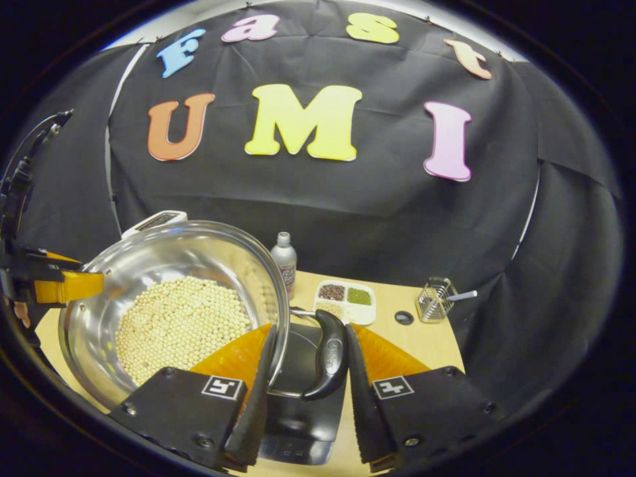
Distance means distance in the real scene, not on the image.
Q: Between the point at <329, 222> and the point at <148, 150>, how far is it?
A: 30.4 inches
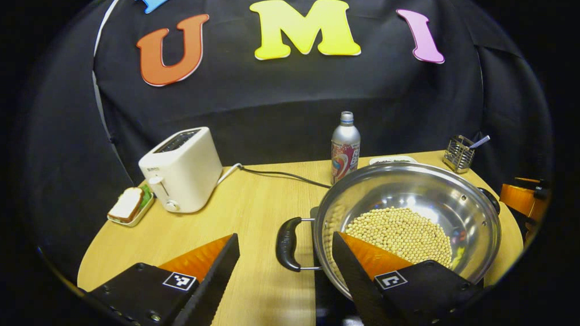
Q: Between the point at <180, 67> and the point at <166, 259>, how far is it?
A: 24.8 inches
